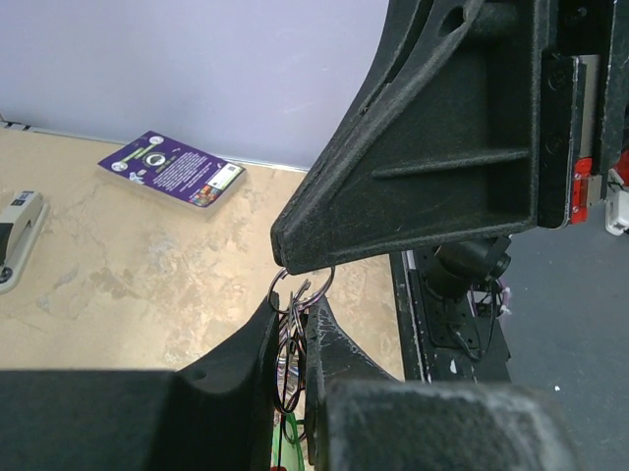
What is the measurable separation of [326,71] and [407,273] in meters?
0.357

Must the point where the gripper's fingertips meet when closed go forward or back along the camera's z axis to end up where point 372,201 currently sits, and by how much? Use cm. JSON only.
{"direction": "back", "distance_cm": 3.6}

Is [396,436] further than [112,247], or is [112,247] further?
[112,247]

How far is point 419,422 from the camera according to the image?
0.030 meters

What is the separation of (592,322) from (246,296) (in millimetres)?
524

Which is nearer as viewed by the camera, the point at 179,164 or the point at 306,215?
the point at 306,215

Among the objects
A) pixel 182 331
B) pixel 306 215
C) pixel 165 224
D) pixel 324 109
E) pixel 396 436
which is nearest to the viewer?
pixel 396 436

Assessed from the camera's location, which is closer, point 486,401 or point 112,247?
point 486,401

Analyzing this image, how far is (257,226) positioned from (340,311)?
0.625ft

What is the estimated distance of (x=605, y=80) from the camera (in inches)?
4.18

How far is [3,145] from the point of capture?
628 mm

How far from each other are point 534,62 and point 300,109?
61.4 centimetres

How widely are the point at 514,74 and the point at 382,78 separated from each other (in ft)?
0.126

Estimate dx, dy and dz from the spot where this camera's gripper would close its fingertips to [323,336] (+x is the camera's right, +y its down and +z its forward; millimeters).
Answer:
(9, 0, -52)

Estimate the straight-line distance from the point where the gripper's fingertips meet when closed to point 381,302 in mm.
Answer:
419

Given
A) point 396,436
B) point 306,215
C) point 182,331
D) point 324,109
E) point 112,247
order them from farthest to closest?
point 324,109, point 112,247, point 182,331, point 306,215, point 396,436

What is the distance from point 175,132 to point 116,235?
26.5cm

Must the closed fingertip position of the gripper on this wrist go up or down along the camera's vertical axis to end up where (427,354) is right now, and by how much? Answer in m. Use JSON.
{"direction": "down", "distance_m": 0.128}

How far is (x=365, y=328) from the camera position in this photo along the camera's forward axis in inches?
20.39

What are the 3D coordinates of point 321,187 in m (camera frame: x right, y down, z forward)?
(0.001, -0.014, 0.107)

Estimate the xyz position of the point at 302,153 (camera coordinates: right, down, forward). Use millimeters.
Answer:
(-34, -168, 755)

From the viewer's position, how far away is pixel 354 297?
1.796 feet

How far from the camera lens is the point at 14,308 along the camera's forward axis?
45.2 centimetres

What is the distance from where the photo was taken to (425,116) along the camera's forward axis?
0.113 meters

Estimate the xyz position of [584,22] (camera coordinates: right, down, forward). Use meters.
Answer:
(0.076, -0.062, 0.109)

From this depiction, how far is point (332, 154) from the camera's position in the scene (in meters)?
0.114

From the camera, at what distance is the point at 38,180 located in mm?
591
